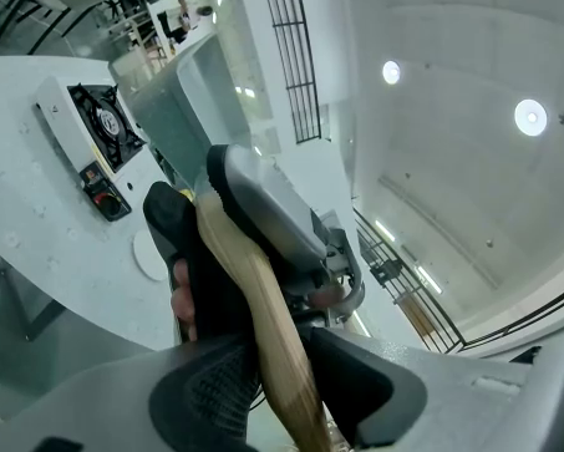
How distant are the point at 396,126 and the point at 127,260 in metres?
5.65

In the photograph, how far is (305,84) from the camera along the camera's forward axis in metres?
3.78

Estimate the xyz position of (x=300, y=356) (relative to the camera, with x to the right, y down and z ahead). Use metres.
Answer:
(0.009, 0.065, 0.082)

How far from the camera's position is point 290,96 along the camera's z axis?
389.3cm

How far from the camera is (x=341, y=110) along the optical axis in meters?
4.55

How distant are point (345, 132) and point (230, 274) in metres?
6.02

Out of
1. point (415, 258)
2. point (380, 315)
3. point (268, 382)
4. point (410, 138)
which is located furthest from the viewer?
point (415, 258)

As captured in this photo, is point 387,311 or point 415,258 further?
point 415,258

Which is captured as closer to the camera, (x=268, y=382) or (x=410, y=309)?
(x=268, y=382)

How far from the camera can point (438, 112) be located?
2.94m

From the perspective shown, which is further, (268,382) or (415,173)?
(415,173)

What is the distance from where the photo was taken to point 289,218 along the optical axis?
0.10 metres

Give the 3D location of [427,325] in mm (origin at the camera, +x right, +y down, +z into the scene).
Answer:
(2853, 1946, 2847)

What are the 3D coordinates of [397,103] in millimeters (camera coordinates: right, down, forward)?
(2780, -3002, 3693)

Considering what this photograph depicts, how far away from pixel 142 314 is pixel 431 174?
547.7cm

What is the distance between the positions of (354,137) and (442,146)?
2.60 meters

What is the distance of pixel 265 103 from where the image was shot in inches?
154.92

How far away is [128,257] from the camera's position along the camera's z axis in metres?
0.39

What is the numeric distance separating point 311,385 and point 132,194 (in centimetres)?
50.8

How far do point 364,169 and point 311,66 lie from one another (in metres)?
3.44

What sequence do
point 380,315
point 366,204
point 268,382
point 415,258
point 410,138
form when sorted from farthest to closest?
point 366,204 > point 415,258 > point 410,138 > point 380,315 > point 268,382

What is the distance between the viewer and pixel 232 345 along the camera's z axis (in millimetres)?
76

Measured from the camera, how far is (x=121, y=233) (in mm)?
397
